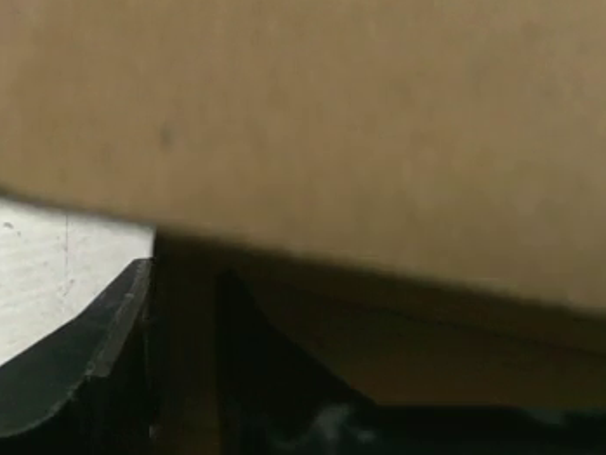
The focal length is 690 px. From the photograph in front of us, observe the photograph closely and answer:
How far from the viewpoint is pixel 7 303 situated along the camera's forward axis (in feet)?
0.807

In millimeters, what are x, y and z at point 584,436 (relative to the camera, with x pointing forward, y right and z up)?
(35, 13, -10)

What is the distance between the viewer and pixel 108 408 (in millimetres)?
84

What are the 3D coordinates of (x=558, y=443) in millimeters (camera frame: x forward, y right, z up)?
(34, 12, -10)

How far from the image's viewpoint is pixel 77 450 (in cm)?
6.6

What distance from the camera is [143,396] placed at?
0.397ft

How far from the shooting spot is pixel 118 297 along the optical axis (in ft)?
0.384

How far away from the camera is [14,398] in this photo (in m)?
0.074

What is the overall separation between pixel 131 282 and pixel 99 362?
0.040 metres

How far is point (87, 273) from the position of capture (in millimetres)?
261

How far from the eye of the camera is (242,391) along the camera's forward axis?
82 mm

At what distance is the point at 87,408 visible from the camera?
0.243 feet

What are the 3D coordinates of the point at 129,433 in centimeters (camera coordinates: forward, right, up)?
(10.3, -2.7, -3.2)

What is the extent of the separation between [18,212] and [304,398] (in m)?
0.222
